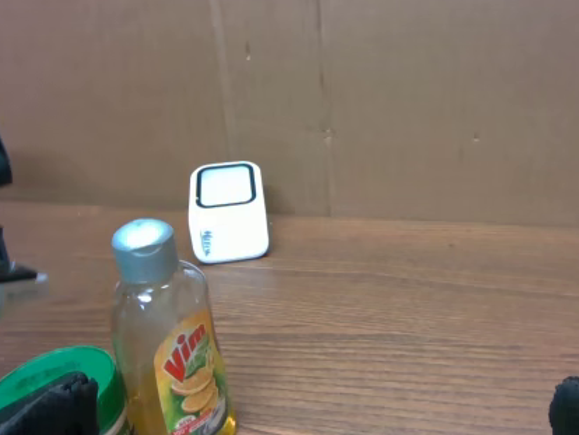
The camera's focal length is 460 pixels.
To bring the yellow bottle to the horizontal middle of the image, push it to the right.
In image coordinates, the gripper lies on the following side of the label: right.
